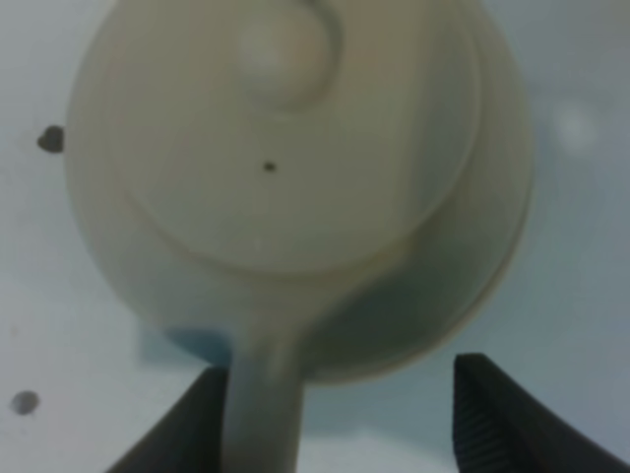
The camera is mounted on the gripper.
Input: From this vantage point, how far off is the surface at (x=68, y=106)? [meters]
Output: 0.167 m
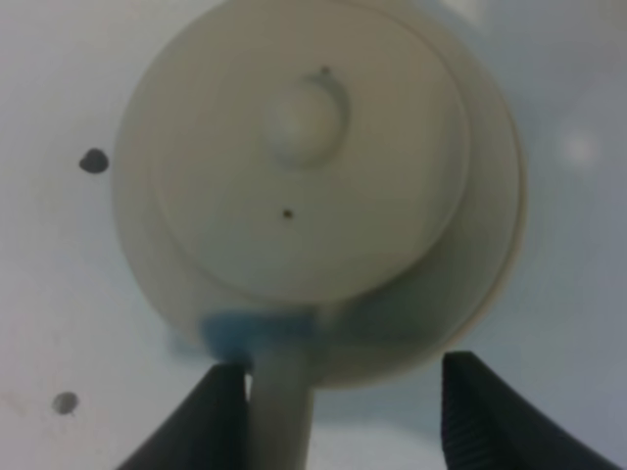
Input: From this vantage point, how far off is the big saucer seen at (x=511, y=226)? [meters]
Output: 0.173 m
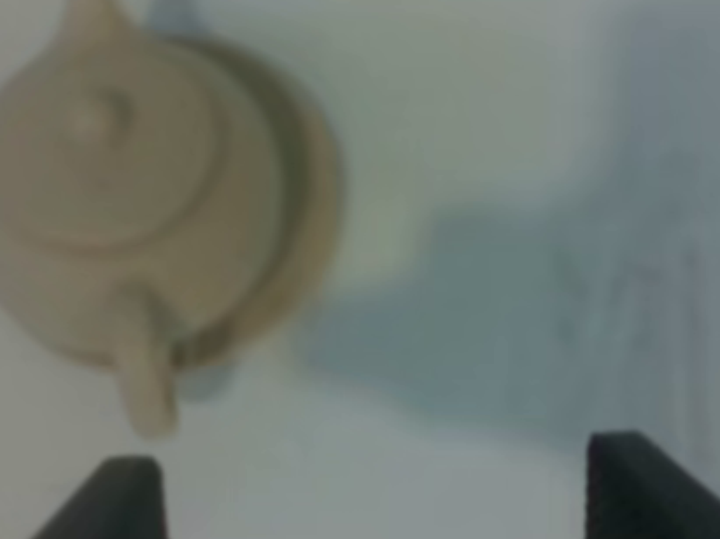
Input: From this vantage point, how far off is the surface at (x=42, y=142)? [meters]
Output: 0.267 m
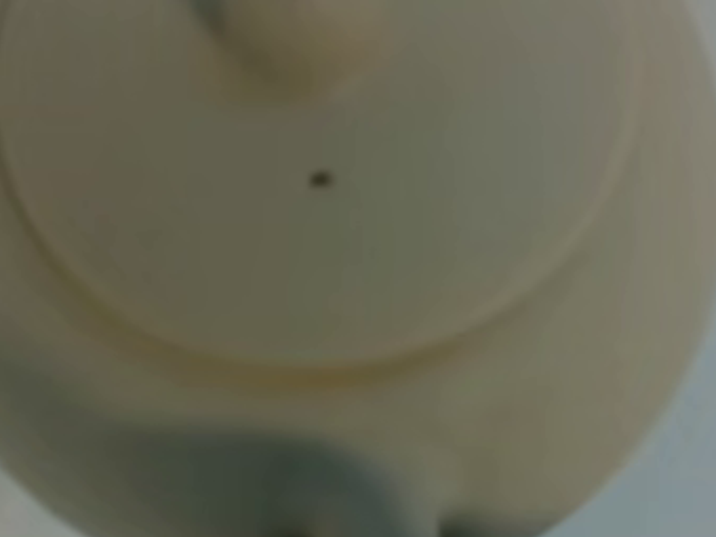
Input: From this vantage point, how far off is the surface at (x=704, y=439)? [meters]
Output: 0.463 m
